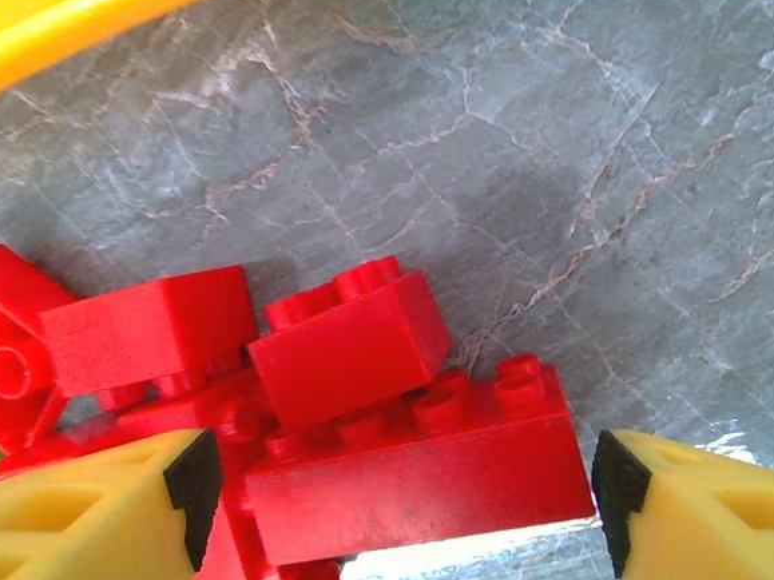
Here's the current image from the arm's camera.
Prompt: Estimate how much forward motion is left before the fingertips draw even with the smaller red brick @ (353, 349).
Response: 10 mm.

Prompt: From the gripper's perspective, how far above or below its aim is the long red brick @ (419, 483)?
Response: Down: 6 mm.

Prompt: What is the vertical displacement of the smaller red brick @ (353, 349) from the gripper axis in the gripper's frame?
Response: Up: 16 mm.

